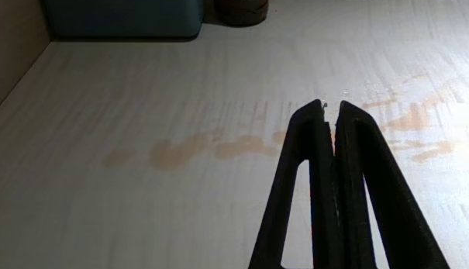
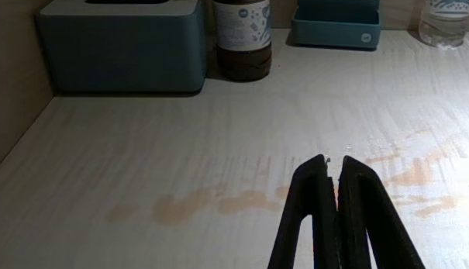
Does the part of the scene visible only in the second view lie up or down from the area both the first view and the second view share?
up
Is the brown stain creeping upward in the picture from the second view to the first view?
yes
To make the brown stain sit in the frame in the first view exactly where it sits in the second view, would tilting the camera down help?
no
